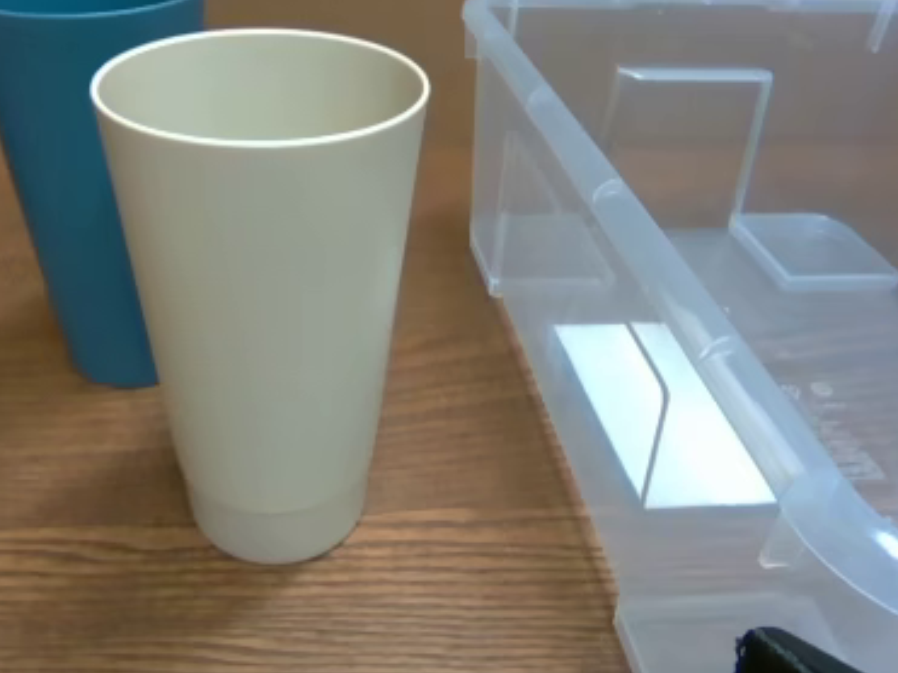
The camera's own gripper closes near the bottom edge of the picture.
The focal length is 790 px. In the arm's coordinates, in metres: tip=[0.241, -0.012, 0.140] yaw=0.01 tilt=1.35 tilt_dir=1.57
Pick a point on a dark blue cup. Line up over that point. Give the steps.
Dark blue cup: at (61, 32)
Going straight down, the gripper lands: below the image
Offset right in the image ≈ -0.097 m
Offset up in the image ≈ 0.217 m
Image right, in the arm's axes = (cos(yaw), sin(yaw)) = (cos(0.01), sin(0.01)) = (1.000, 0.010)
Image up, in the arm's axes = (-sin(yaw), cos(yaw)) = (-0.010, 1.000)
Move = offset right × image right + offset up × image up = -0.097 × (1.000, 0.010) + 0.217 × (-0.010, 1.000) = (-0.099, 0.216) m
New position = tip + move = (0.241, -0.012) + (-0.099, 0.216) = (0.142, 0.204) m
Distance to move = √((-0.099)² + 0.216²) = 0.238 m
Lined up before moving (within 0.02 m)? 0.238 ≥ 0.02, so no
